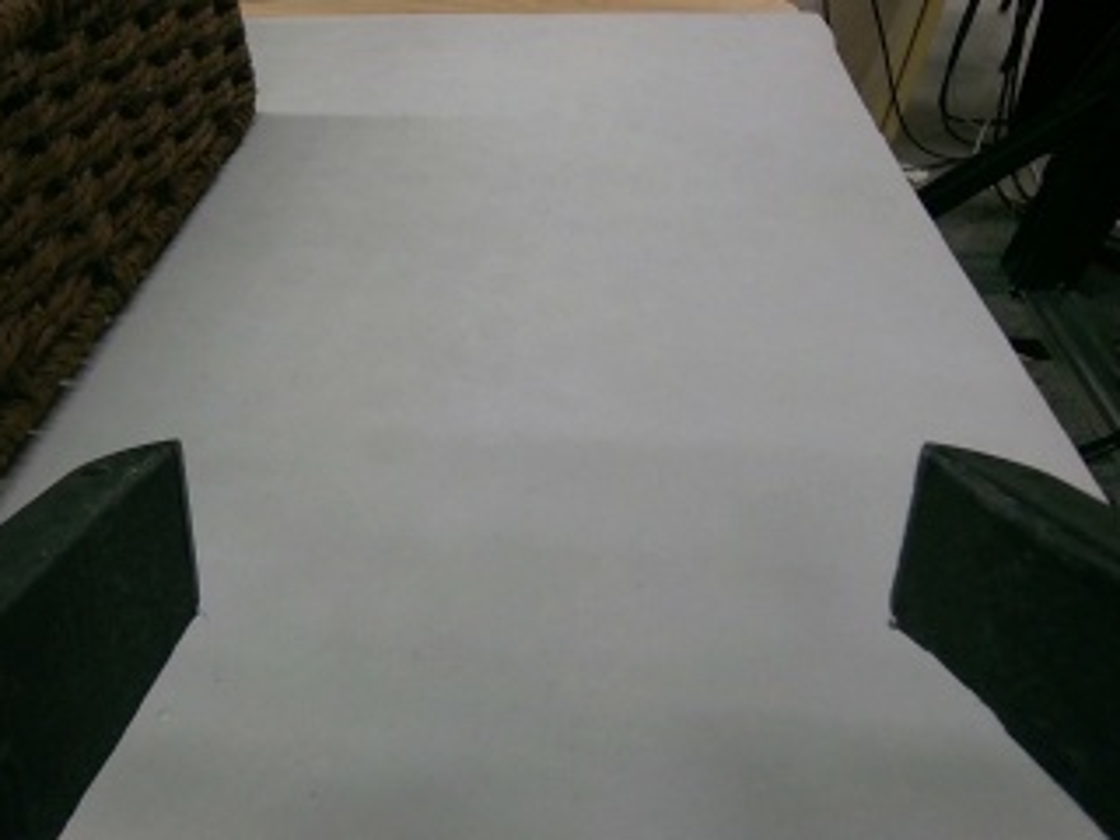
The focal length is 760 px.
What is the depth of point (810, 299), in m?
0.232
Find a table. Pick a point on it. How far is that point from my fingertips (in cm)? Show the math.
Where the fingertips would meet: pixel (534, 463), depth ≈ 11.2 cm
Table: pixel (575, 316), depth ≈ 23.0 cm
Ahead = object depth − fingertip depth = 23.0 − 11.2 = 11.8 cm
Right of the fingertips ≈ 2.2 cm
Down from the fingertips ≈ -3.7 cm
Total distance = √(ahead² + right² + down²) = √(11.8² + 2.2² + (-3.7)²) = 12.6 cm
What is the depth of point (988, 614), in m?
0.072
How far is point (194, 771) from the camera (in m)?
0.137
